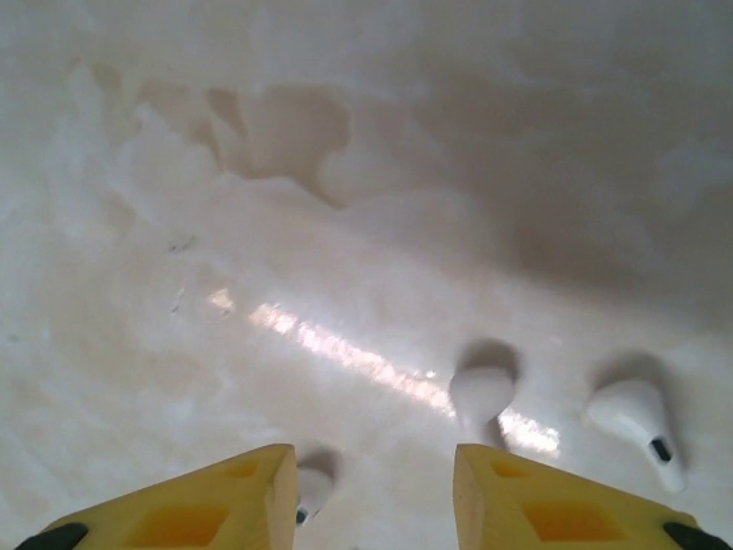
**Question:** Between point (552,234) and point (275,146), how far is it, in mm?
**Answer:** Just about 72 mm.

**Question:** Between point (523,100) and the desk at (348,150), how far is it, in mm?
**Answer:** Just about 42 mm.

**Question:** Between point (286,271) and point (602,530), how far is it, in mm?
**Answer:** Just about 99 mm.

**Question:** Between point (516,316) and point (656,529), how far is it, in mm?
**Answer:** Just about 70 mm.

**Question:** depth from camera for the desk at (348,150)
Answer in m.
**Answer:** The camera is 0.128 m from the desk at (348,150).

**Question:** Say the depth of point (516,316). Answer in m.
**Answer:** Point (516,316) sits about 0.128 m away.

